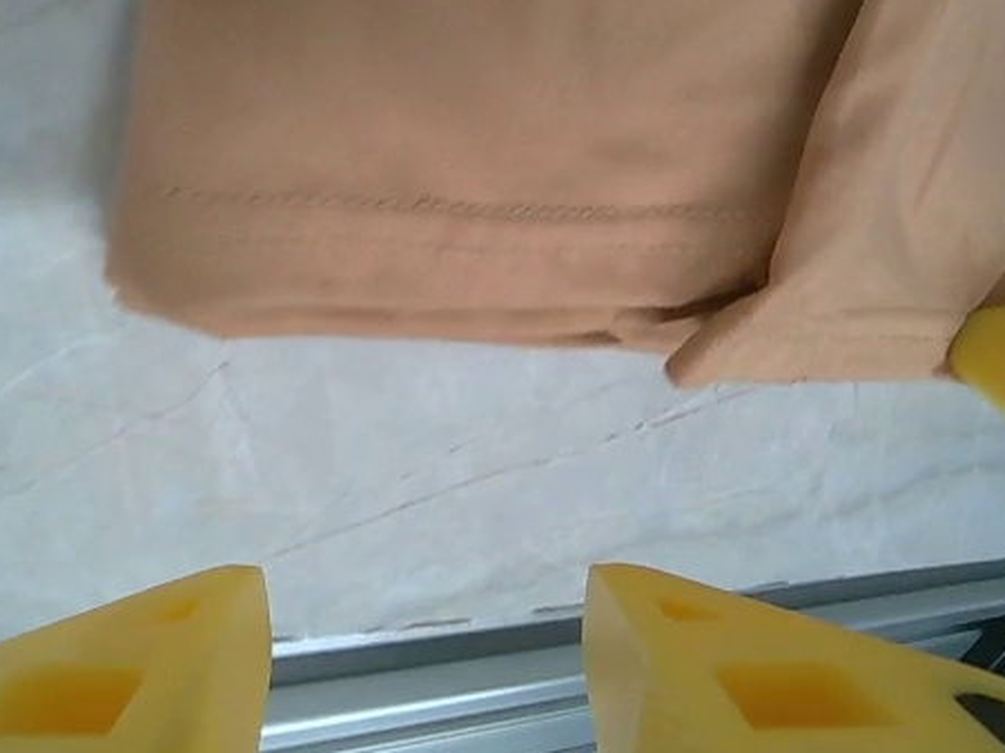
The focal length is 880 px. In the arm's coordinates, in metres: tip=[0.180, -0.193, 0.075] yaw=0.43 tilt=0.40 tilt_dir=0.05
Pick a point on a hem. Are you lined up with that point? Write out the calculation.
Hem: at (433, 243)
Spot straight below the gripper: (284, 301)
Error right in the picture ≈ 0.025 m
Error up in the picture ≈ 0.006 m
Picture right, in the arm's axes = (cos(yaw), sin(yaw)) = (cos(0.43), sin(0.43)) = (0.909, 0.417)
Picture up, in the arm's axes = (-sin(yaw), cos(yaw)) = (-0.417, 0.909)
Move = error right * picture right + error up * picture up = 0.025 * (0.909, 0.417) + 0.006 * (-0.417, 0.909) = (0.020, 0.016) m
Goal = tip + move = (0.180, -0.193) + (0.020, 0.016) = (0.200, -0.177) m
Length of the move = sqrt(0.020^2 + 0.016^2) = 0.026 m
Lined up (within 0.02 m)? 0.026 >= 0.02, so no
